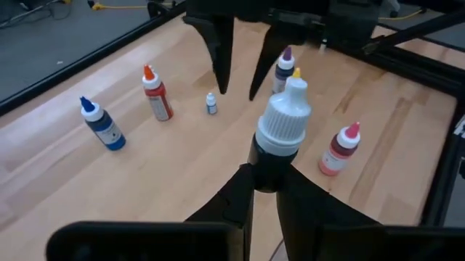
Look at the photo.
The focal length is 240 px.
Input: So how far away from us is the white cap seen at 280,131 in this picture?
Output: 3.2 in or so.
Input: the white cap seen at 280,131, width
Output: Looks like 0.6 in.
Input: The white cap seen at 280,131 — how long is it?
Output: Looks like 1.1 in.
